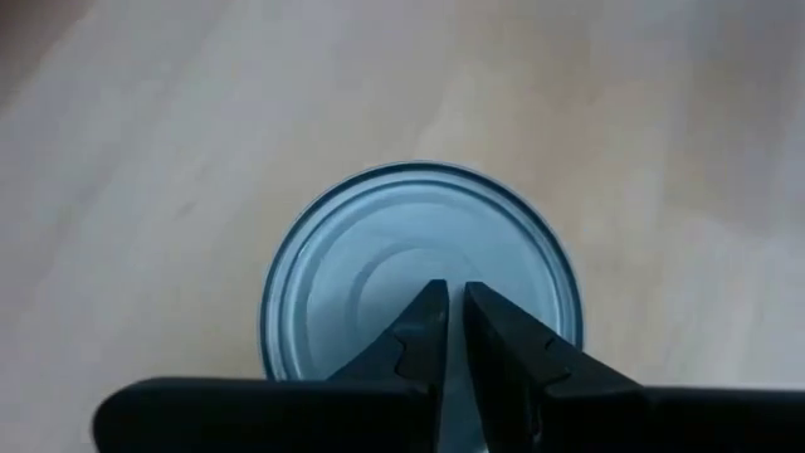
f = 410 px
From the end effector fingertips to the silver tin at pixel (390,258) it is 1.2 in.
